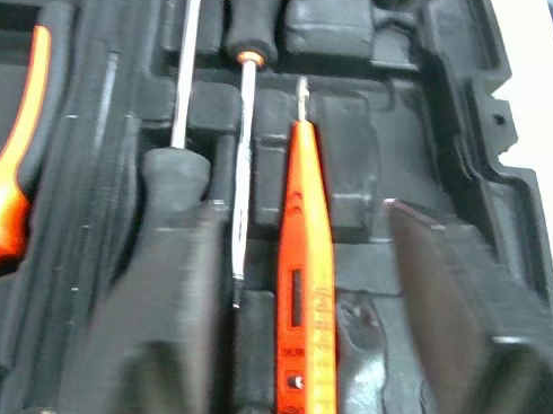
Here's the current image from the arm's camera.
The camera sees the spot at (x=447, y=148) at a depth of 7 inches.
Depth comparison of the spot at (x=82, y=84) and the spot at (x=421, y=163): the farther is the spot at (x=421, y=163).
The spot at (x=78, y=214) is at a depth of 5 inches.
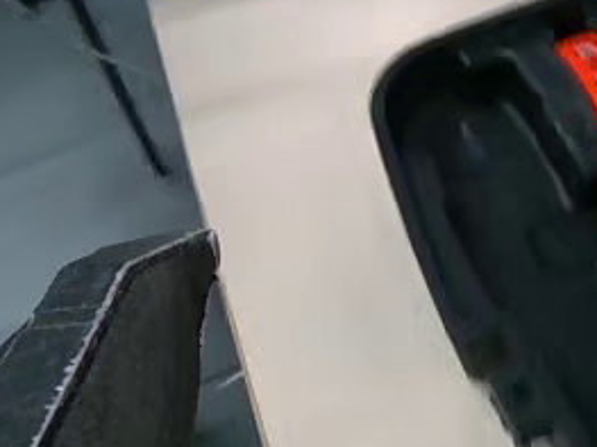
The camera sees the spot at (x=203, y=175) at a depth of 11 inches.
The spot at (x=110, y=368) is at a depth of 3 inches.
